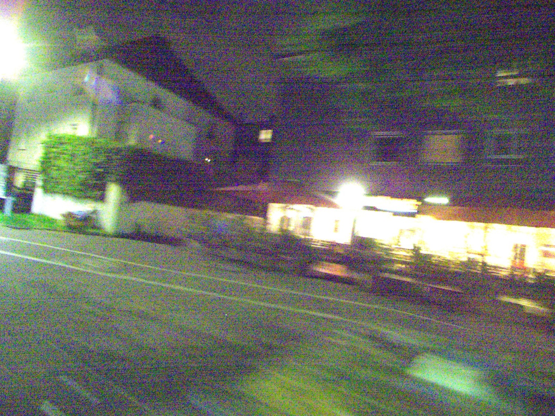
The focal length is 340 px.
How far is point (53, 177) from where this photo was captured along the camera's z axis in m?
14.8

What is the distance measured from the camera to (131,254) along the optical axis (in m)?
9.64

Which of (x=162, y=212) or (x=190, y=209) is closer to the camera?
(x=162, y=212)

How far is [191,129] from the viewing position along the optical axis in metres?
20.3

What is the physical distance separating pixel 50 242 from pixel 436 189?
13.0 metres

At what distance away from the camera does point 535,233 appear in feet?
54.6

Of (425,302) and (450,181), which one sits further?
(450,181)

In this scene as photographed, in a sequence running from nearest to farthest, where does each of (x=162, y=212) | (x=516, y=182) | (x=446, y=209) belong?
1. (x=516, y=182)
2. (x=446, y=209)
3. (x=162, y=212)

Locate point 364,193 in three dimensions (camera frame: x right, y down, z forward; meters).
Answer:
(3.76, -0.57, 14.70)

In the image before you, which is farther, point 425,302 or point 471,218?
point 471,218

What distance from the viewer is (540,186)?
11.4 metres

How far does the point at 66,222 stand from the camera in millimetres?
12984

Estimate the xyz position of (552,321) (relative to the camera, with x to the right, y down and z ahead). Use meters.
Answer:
(5.88, 2.34, 7.04)

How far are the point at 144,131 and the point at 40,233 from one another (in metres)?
8.07

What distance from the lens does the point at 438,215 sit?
12.2 metres

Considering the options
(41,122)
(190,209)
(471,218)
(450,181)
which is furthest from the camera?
(41,122)

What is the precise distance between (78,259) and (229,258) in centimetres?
502

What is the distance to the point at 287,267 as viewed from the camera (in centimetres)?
1064

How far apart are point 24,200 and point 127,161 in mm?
5740

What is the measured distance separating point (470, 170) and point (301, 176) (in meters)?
7.16

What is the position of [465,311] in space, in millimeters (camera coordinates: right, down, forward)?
(4503, 2371, 7967)

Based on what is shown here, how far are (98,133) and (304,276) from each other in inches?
509

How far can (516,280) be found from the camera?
2.72m
